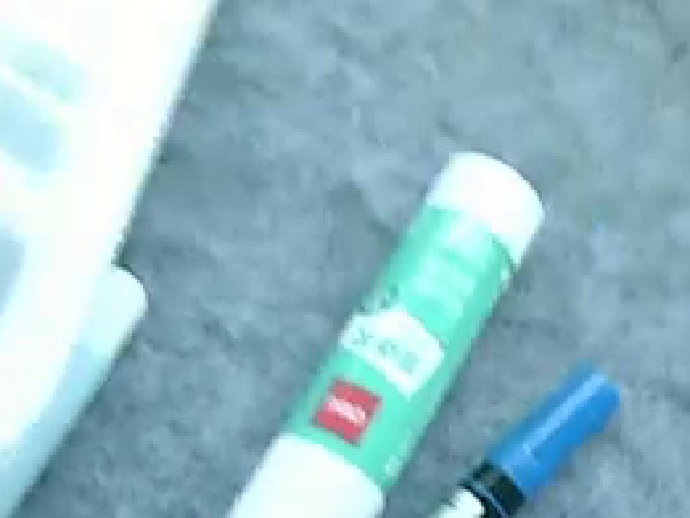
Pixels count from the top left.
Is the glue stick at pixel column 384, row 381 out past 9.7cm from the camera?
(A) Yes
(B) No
A
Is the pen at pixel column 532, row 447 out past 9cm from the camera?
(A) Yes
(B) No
A
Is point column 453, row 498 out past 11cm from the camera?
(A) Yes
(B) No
A
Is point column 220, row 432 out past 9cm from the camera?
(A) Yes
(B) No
A
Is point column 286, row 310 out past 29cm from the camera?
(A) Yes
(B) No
B
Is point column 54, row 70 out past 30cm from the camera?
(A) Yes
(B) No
B
